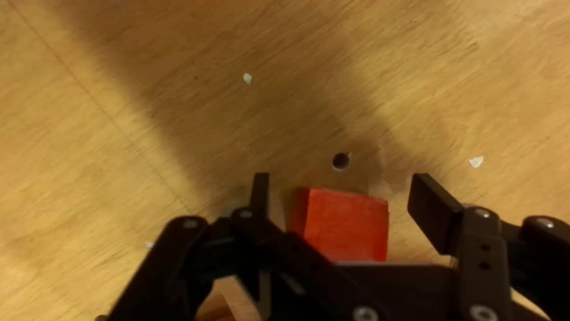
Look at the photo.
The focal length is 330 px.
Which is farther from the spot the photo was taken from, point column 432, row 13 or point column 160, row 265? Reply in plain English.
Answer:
As for point column 432, row 13 and point column 160, row 265, the farther away is point column 432, row 13.
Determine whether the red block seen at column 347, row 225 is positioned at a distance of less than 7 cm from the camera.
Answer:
No
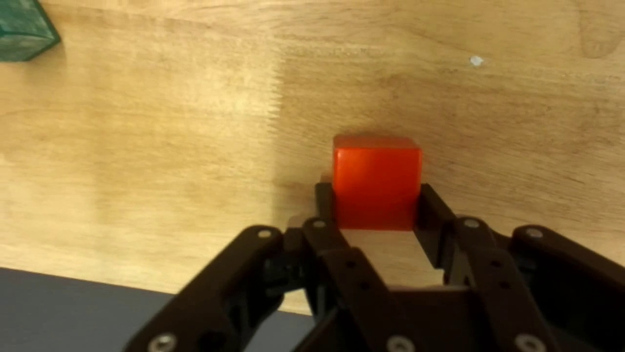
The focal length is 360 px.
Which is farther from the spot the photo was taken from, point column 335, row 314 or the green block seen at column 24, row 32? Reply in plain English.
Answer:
As for point column 335, row 314 and the green block seen at column 24, row 32, the farther away is the green block seen at column 24, row 32.
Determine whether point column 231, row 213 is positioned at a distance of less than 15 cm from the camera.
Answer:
No
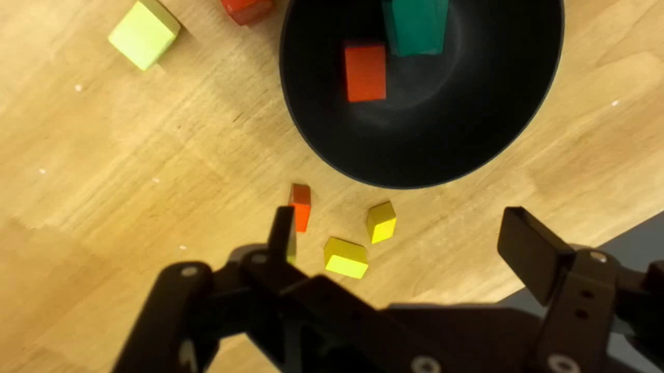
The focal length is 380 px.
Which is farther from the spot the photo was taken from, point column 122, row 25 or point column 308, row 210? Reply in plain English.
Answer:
As for point column 122, row 25 and point column 308, row 210, the farther away is point column 308, row 210.
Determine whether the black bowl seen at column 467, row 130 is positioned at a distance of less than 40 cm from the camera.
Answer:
Yes
